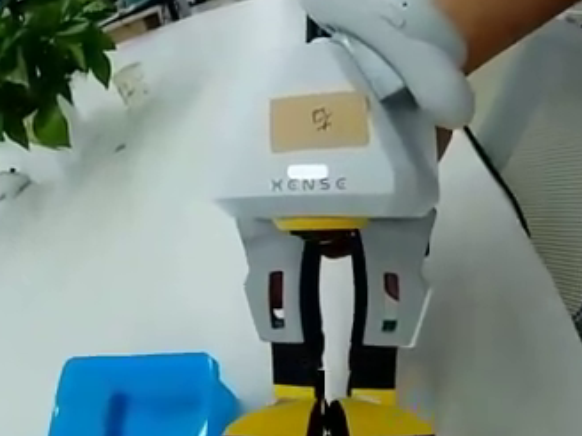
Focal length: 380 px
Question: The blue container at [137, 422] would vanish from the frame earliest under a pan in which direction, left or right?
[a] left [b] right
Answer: b

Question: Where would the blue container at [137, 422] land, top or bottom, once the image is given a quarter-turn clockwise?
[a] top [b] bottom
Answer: a

